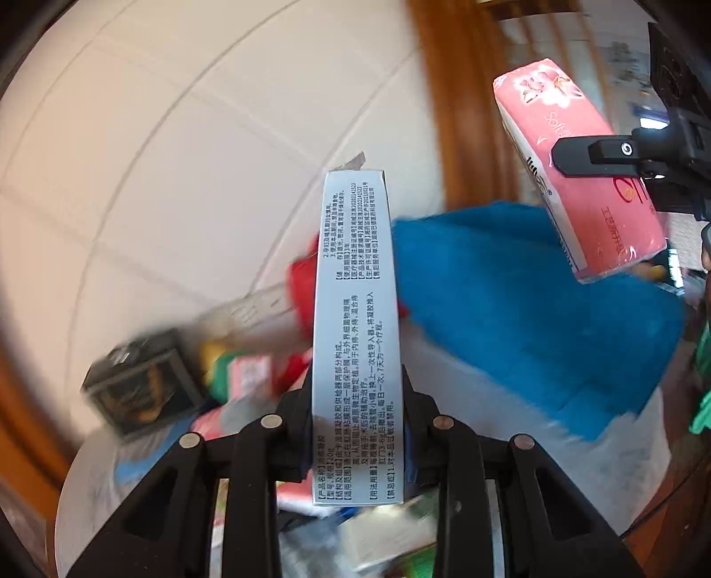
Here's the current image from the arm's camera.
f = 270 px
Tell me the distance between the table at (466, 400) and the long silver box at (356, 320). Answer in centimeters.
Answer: about 46.6cm
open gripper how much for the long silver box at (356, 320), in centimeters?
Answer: about 3.2cm
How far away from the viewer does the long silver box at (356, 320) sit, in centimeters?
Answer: about 10.3cm
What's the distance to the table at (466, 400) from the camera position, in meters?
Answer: about 0.472m
